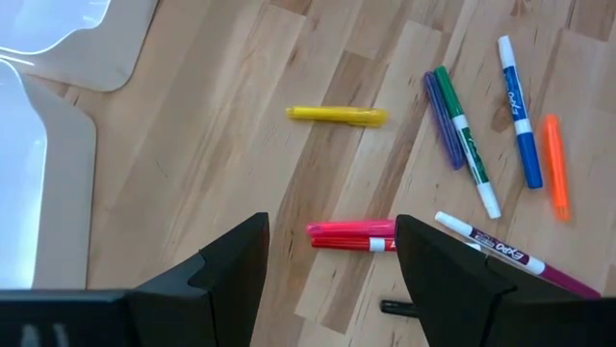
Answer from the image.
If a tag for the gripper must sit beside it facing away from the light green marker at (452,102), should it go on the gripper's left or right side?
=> left
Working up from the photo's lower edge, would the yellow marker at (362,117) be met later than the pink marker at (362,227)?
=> yes
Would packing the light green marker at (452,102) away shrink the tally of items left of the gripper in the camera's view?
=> no
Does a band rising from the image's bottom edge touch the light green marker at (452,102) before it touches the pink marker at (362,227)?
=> no
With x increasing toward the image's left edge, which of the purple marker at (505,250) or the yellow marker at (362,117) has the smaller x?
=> the purple marker
